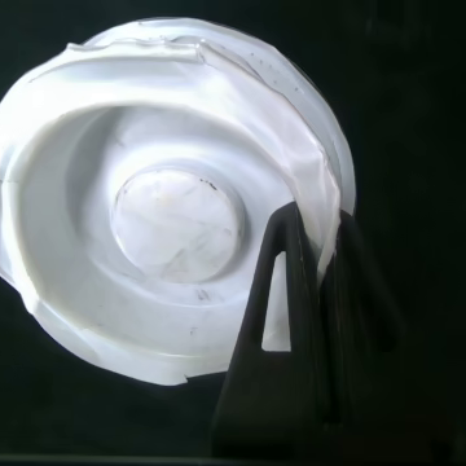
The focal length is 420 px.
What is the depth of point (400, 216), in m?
0.159
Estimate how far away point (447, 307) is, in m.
0.174
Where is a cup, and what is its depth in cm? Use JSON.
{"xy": [153, 221], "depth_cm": 12.9}
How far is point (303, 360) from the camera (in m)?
0.071
